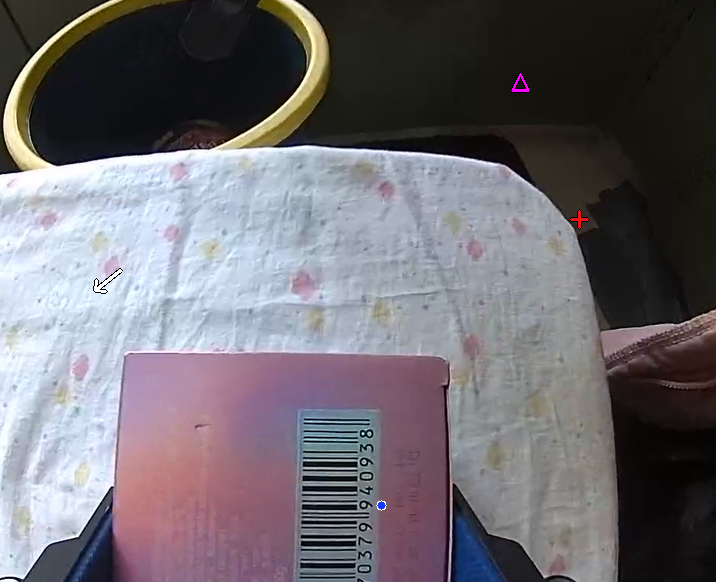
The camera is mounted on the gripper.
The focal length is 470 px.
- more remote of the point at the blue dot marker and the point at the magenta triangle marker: the point at the magenta triangle marker
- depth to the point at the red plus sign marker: 1123 millimetres
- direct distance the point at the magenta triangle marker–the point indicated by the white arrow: 1071 millimetres
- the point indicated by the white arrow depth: 169 millimetres
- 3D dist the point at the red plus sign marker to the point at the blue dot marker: 1207 millimetres
